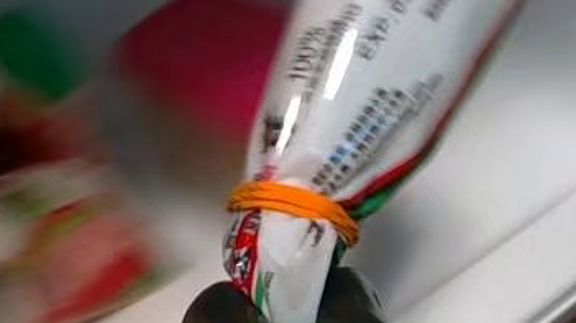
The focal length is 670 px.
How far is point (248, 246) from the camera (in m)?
0.090
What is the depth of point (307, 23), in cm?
10.0
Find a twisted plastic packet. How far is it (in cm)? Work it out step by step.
Pixel: (399, 50)
Opposite edges: (271, 69), (430, 147)
Size in pixels = √((430 - 271)² + (147 - 69)²) = 177 px
Actual size ≈ 2.6 cm
Distance = focal length · actual size / size in pixels = 670 · 2.6 / 177 = 9.8 cm
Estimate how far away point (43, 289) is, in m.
0.214
